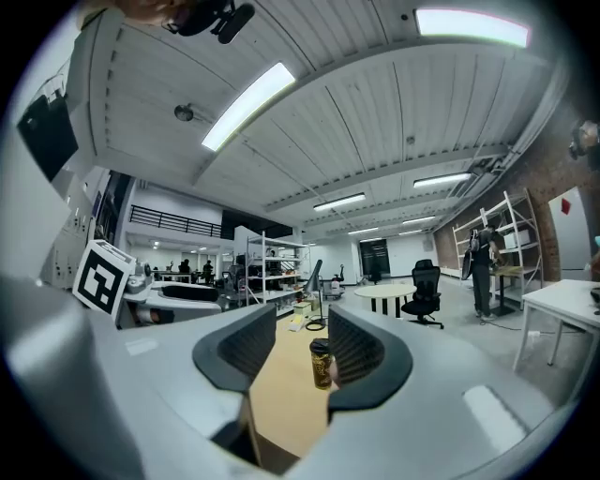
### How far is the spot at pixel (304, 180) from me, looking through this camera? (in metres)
2.586

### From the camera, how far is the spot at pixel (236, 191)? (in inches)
109.1

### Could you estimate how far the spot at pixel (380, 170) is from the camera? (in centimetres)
216.1

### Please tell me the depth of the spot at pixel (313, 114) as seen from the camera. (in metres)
1.280

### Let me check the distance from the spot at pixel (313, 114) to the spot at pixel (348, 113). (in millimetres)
394

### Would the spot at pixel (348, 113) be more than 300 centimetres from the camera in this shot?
no

